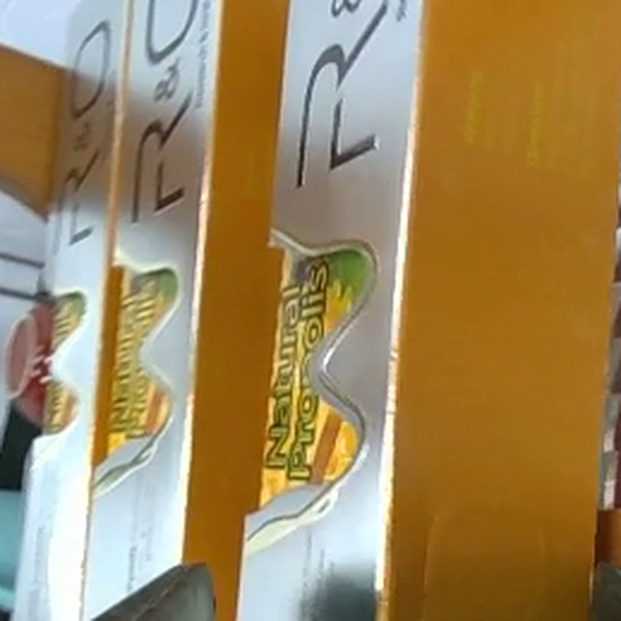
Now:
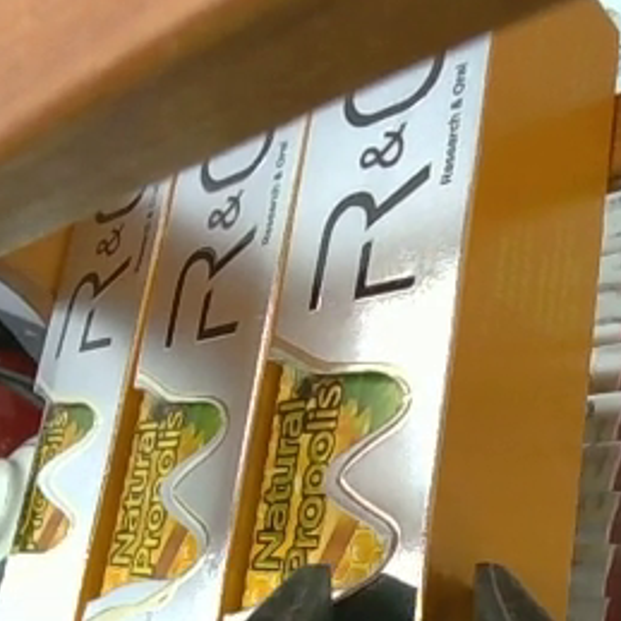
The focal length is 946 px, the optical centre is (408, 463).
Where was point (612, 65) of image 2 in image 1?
out of view
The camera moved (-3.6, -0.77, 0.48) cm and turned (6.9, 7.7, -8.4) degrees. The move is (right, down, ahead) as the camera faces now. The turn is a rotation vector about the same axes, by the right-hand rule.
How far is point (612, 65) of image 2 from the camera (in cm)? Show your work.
Same point in image 1: out of view, so can't triangulate
Estimated depth ≈ 18.6 cm
